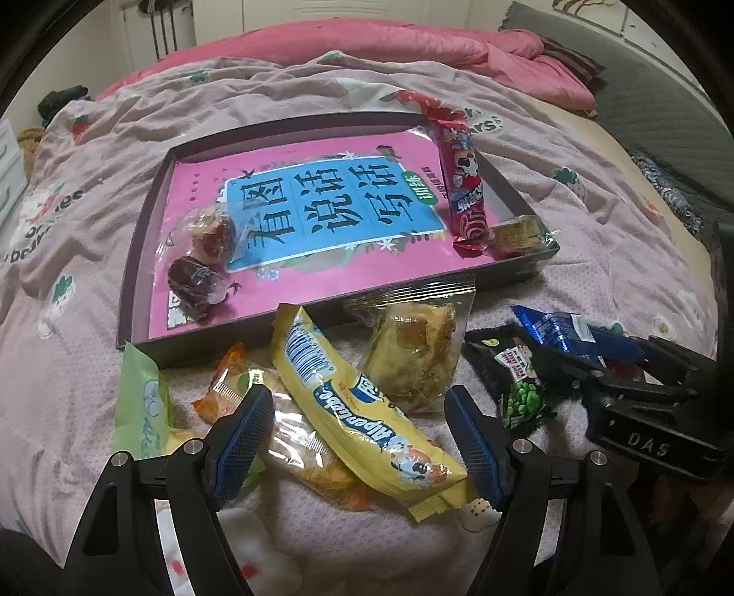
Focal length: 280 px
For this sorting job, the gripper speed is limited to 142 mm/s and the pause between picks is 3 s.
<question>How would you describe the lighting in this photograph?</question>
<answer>Soft and somewhat dim indoor lighting.</answer>
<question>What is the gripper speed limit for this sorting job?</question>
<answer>The gripper speed limit is 142 mm/s.</answer>
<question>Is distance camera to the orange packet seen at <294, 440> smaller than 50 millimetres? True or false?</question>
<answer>False.</answer>
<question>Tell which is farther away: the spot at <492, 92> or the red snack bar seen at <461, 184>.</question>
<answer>spot at <492, 92></answer>
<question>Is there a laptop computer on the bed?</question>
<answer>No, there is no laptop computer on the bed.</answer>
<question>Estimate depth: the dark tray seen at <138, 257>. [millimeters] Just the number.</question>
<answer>149</answer>
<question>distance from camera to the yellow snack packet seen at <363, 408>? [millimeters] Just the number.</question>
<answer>106</answer>
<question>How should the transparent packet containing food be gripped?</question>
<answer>It should be gripped gently so that the contents are not crushed.</answer>
